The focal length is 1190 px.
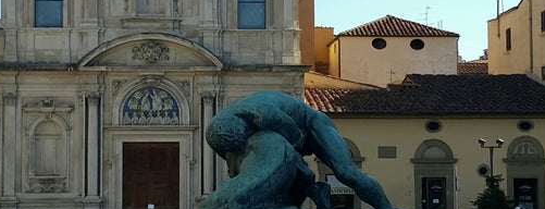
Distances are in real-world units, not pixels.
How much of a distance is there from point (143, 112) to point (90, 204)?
365 cm

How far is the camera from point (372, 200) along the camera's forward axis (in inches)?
477

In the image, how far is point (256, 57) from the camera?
4181 centimetres

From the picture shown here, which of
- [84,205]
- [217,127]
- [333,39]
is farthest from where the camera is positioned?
[333,39]

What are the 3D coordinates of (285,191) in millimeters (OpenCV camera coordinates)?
(127, 843, 11570)

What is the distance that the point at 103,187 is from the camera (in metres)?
41.1

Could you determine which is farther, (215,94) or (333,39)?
(333,39)

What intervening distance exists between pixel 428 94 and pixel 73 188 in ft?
46.6

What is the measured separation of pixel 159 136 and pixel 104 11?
15.7 feet

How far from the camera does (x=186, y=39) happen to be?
41072mm

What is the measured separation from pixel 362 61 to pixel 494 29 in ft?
21.5

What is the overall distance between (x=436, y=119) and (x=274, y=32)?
721 centimetres

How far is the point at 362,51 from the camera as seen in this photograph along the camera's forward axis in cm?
5677

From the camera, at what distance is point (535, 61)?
163 feet

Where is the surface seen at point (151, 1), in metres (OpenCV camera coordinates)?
(-4.25, -3.62, 41.72)

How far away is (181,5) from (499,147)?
12.5 meters

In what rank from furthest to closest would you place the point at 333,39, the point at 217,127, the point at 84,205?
1. the point at 333,39
2. the point at 84,205
3. the point at 217,127

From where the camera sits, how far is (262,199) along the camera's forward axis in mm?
11193

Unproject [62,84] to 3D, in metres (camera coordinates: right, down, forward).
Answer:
(-7.34, -0.70, 41.40)

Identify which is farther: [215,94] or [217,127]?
[215,94]

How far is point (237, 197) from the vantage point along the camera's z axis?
1112 centimetres

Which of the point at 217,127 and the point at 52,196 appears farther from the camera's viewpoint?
the point at 52,196

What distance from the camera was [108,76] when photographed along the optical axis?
135 ft
